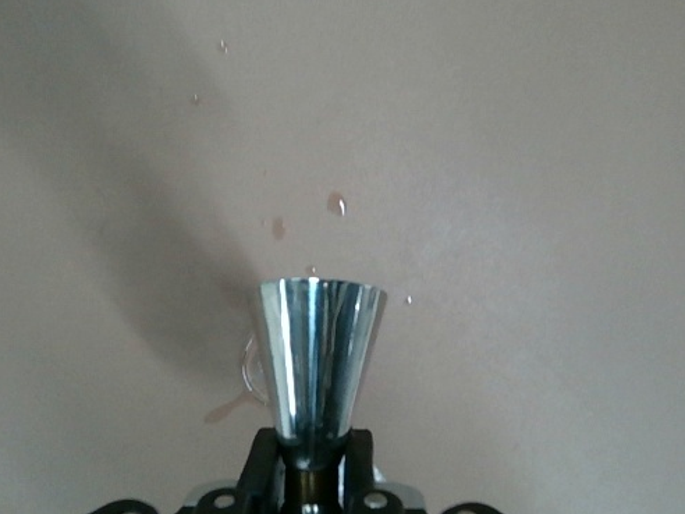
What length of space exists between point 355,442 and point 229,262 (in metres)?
0.19

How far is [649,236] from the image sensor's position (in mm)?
349

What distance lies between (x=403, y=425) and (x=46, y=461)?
24.0 centimetres

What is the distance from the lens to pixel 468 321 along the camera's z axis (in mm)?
353

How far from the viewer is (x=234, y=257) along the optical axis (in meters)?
0.32

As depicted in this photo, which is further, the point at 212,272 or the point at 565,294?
the point at 565,294

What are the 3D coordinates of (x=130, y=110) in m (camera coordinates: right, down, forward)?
(-0.111, -0.077, 0.287)

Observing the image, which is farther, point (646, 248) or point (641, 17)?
point (646, 248)

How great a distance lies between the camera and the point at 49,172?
0.956 ft

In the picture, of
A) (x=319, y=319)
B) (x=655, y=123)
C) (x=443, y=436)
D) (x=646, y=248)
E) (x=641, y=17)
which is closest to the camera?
(x=319, y=319)

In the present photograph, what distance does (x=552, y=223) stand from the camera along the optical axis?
337 mm

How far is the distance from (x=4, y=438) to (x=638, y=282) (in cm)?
42.8

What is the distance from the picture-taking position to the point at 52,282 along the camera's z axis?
311 mm

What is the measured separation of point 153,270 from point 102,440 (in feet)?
0.42

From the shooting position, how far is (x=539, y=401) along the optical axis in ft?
1.26

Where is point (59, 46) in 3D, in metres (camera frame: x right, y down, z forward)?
(-0.141, -0.105, 0.273)

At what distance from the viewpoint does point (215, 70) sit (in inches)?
11.23

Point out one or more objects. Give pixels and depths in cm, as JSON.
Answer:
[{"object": "jigger", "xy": [319, 348], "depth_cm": 14.0}]
